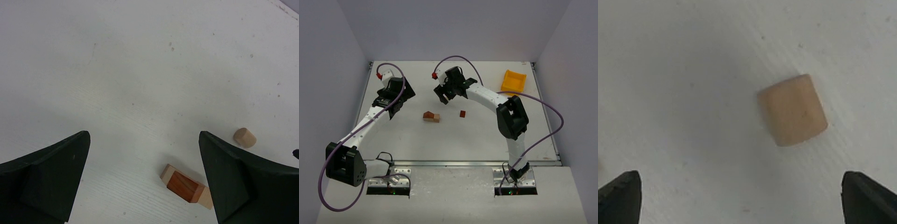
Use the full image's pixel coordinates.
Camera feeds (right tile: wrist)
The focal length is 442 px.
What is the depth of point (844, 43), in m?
0.238
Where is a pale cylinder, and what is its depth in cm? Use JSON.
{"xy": [792, 110], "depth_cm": 23.4}
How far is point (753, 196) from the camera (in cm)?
24.7
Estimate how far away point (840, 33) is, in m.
0.238
